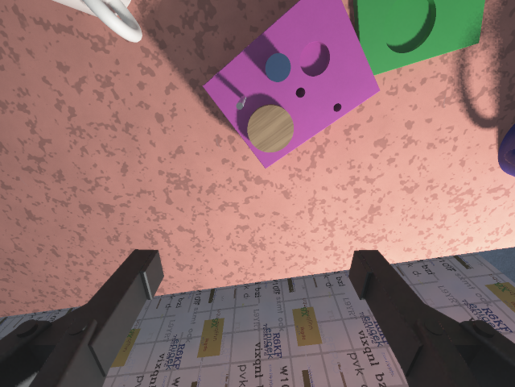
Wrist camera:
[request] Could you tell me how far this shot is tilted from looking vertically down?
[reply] 28 deg.
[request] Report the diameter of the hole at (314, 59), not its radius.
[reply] 0.024 m.
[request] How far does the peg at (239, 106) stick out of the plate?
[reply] 0.058 m.
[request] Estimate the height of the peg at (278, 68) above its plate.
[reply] 0.016 m.
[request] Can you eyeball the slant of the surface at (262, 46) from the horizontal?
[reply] 0 deg.
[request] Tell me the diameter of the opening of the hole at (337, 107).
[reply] 0.007 m.
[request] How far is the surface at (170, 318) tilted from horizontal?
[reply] 90 deg.
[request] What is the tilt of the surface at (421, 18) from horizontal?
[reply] 0 deg.
